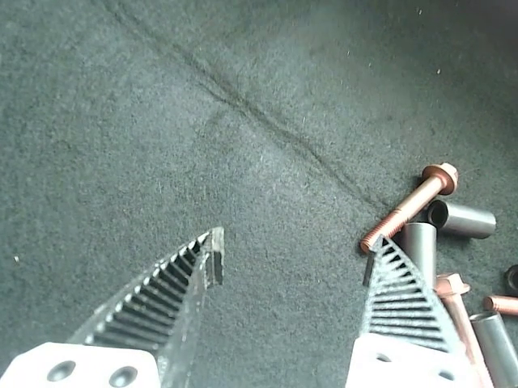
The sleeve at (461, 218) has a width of 1.6 centimeters.
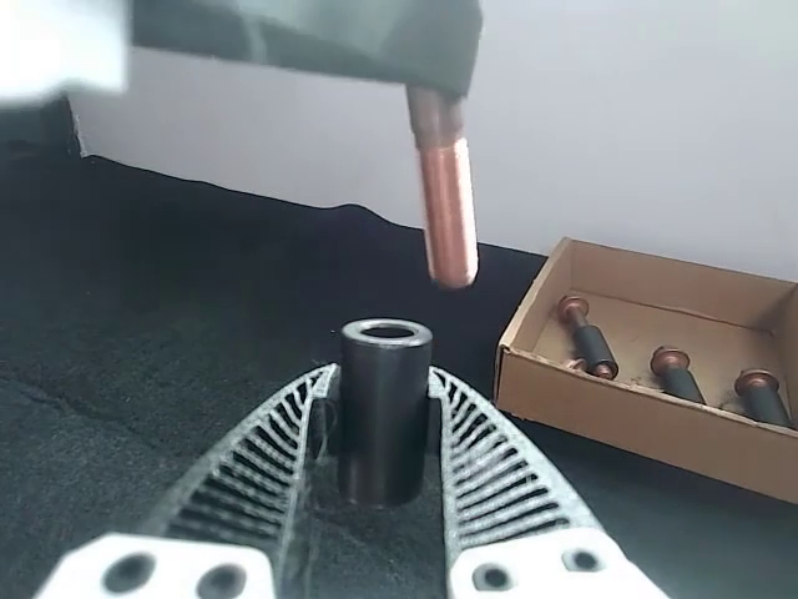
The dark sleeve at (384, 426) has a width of 1.9 centimeters.
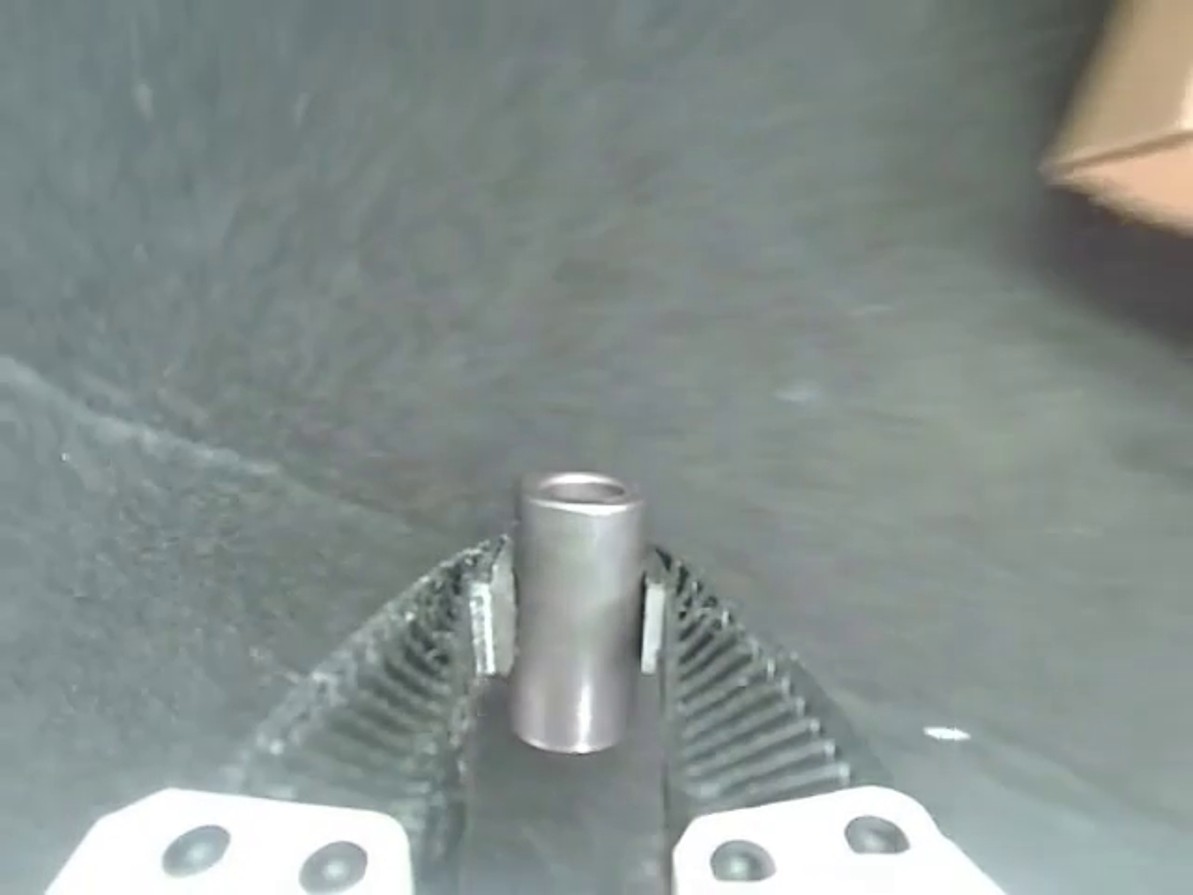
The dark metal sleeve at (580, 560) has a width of 1.7 centimeters.
